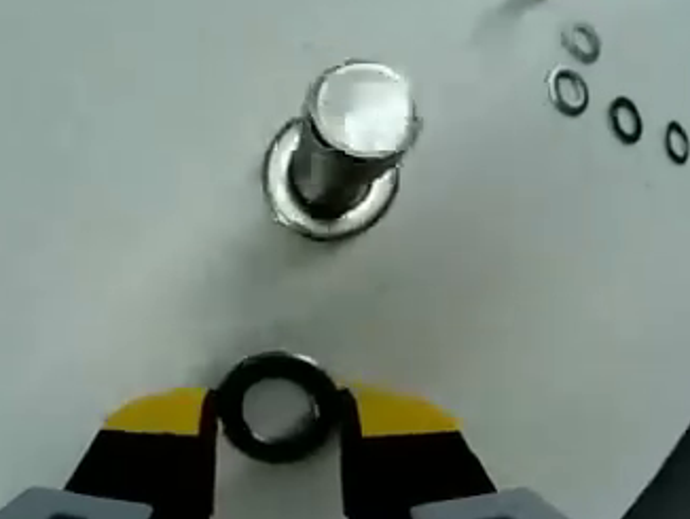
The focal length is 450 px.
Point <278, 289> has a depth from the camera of 13 cm.
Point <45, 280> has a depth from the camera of 12 cm.
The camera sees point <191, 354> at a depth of 13 cm.
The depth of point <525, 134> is 14 cm.
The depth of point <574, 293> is 14 cm.
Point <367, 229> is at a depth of 13 cm.
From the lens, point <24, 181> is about 12 cm away.
